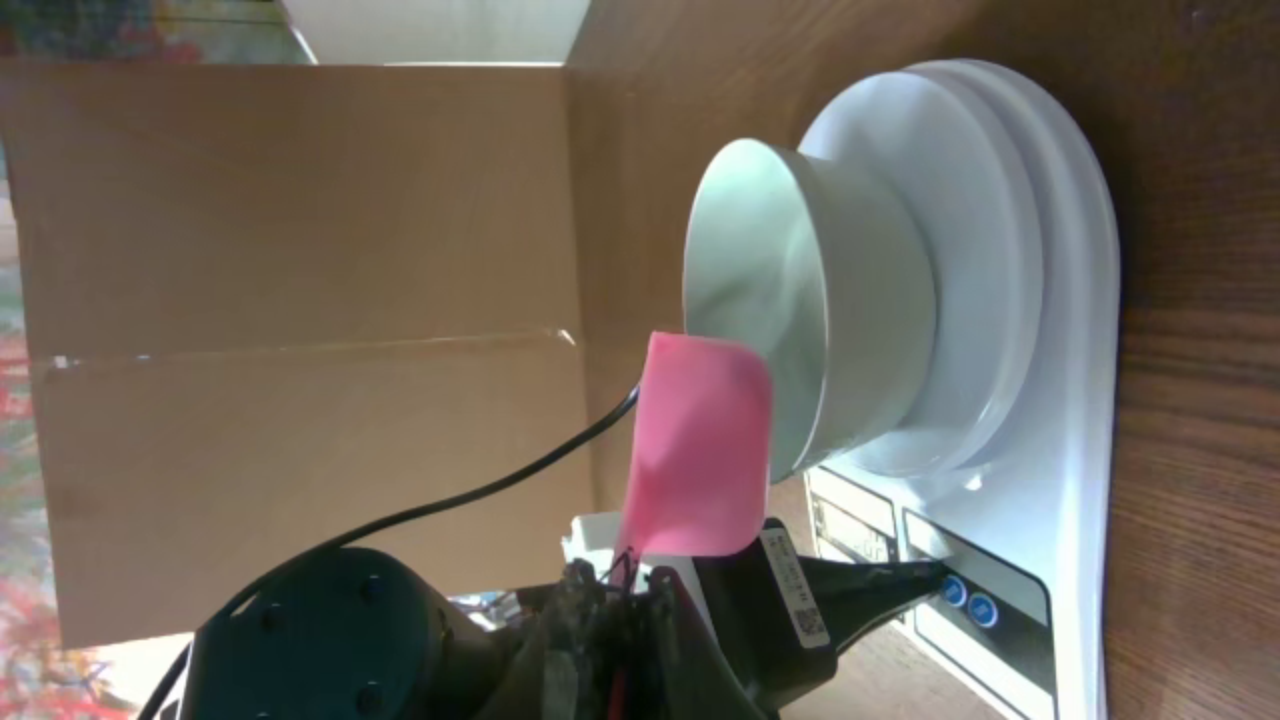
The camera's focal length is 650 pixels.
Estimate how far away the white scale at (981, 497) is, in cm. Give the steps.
Physical size ≈ 21.6 cm
Edges: (956, 60), (967, 682)
Size in the image = √((967 - 956)² + (682 - 60)²) = 622 px
Depth = focal length × physical size / size in the image = 650 × 21.6 / 622 = 22.6 cm
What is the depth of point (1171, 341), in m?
0.17
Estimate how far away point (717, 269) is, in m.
0.28
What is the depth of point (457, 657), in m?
0.17
